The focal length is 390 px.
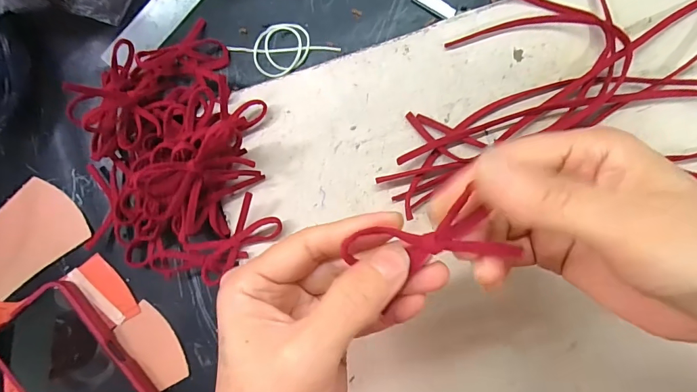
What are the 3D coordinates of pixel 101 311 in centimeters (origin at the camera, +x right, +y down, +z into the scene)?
(-20.0, 9.4, 31.3)

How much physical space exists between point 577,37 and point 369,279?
0.770 feet

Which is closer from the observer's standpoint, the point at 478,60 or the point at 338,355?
the point at 338,355

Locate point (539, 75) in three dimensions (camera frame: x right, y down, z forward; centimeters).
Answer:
(13.1, -8.3, 26.6)

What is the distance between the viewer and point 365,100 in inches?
10.93

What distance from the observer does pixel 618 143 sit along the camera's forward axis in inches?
5.84

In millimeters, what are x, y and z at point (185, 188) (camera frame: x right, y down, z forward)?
(-108, -5, 257)

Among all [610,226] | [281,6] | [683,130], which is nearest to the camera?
[610,226]

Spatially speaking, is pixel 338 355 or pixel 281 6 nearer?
pixel 338 355

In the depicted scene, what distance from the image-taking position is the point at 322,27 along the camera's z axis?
0.307 meters

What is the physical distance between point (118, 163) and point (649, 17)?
401mm

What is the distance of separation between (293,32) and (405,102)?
0.363ft

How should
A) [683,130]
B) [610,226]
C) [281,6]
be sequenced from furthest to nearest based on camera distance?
[281,6] > [683,130] > [610,226]

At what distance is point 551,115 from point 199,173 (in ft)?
0.786

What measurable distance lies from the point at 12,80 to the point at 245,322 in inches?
12.08

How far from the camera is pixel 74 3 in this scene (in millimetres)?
313

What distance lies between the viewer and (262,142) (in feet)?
0.932

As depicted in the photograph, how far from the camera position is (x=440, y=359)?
0.878ft

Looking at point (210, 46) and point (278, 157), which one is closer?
point (278, 157)

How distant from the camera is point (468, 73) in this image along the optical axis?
271 millimetres

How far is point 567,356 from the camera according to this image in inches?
10.29

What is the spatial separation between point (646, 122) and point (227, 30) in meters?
0.314

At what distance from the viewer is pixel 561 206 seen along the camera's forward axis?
13.0 centimetres
